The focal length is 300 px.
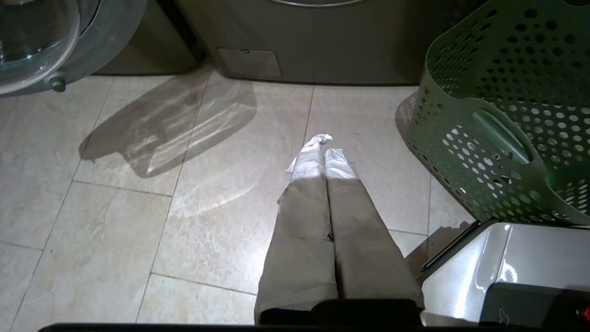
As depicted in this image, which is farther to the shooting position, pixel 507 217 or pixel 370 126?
pixel 370 126

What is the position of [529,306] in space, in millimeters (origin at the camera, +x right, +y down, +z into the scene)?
(326, 192, 415)

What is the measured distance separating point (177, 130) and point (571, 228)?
898 millimetres

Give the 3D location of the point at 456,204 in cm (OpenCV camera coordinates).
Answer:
(38.2, 8.4, 71.2)

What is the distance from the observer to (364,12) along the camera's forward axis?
602 millimetres

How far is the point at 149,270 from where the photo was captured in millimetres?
761

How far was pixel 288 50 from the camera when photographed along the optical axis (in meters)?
0.73

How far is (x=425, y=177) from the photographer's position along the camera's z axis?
744 mm

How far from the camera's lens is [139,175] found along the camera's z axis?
85.0cm

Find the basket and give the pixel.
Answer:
(507, 115)

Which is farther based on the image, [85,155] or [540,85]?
[85,155]

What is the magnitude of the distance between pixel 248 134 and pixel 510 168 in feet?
2.00

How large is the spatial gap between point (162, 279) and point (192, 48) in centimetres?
63.8

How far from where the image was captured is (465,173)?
1.924 feet

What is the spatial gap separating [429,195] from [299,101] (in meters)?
0.43

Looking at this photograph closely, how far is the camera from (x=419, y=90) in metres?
0.55

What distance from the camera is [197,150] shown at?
85.0 centimetres
